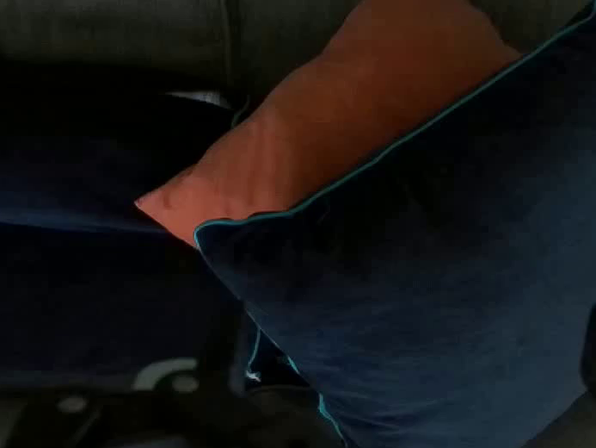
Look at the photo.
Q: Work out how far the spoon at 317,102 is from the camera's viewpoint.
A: I can't tell, because I don't see any spoon.
Q: the depth at the spot at pixel 393,401?
A: 52.3 cm.
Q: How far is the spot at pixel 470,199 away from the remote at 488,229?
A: This image doesn't seem to have a remote in it.
Q: Can you tell how far the blue pillow at 470,263 is from the camera?
A: 49.1 cm.
